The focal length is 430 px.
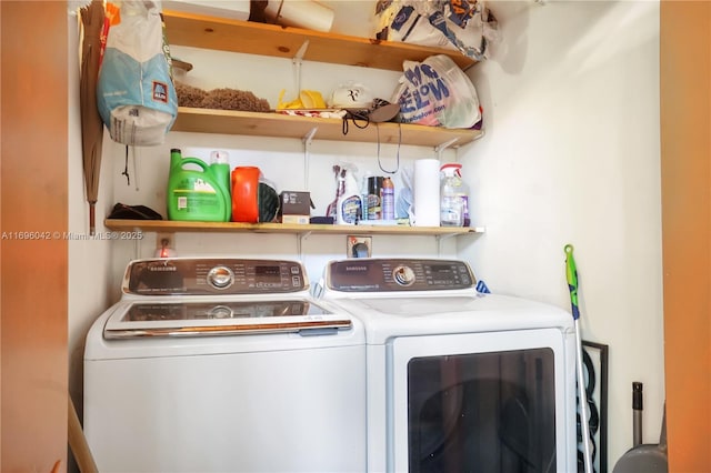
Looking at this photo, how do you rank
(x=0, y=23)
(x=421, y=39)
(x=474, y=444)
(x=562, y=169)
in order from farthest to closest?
(x=421, y=39)
(x=562, y=169)
(x=474, y=444)
(x=0, y=23)

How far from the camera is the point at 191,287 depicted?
153cm

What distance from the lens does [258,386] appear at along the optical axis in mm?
1035

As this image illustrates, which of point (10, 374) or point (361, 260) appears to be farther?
point (361, 260)

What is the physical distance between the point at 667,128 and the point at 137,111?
1282 mm

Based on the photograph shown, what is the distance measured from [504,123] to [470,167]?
31 centimetres

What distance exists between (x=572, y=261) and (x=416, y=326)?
643mm

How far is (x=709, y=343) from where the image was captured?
72 centimetres

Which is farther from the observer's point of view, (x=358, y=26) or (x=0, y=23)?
(x=358, y=26)

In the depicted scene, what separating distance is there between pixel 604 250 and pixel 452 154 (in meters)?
1.06

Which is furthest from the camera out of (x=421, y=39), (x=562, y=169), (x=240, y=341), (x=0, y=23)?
(x=421, y=39)

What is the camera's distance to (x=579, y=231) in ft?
4.75

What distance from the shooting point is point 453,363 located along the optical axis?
121 cm

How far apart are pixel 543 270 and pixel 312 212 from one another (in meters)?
1.05

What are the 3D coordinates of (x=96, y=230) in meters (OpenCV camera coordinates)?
(-0.84, -0.02, 1.39)

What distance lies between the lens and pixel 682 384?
77 cm

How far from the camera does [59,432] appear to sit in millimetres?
583

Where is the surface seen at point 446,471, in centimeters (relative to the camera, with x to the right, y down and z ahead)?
(26, 68, 124)

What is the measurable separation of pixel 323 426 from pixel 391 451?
7.9 inches

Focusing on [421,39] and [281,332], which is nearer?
[281,332]

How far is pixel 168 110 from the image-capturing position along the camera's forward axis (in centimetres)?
124

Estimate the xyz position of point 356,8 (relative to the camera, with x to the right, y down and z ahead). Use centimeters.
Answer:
(0, -111, 209)

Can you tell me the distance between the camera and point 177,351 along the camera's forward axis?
100 centimetres
